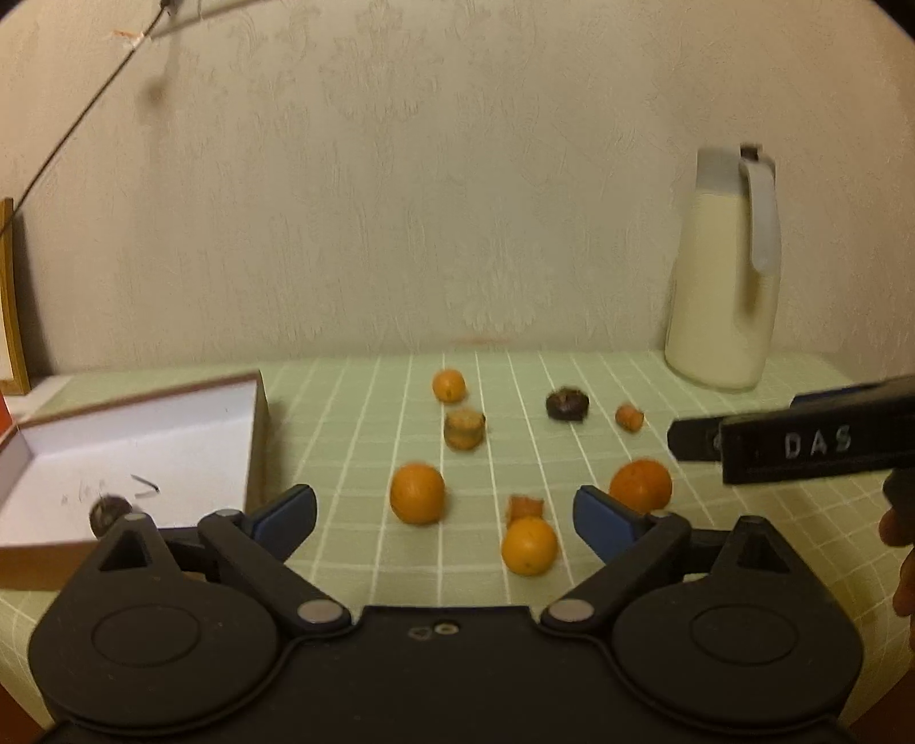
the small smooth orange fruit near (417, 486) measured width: 1.3 inches
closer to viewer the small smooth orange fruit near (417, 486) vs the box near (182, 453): the small smooth orange fruit
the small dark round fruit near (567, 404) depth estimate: 14.4 inches
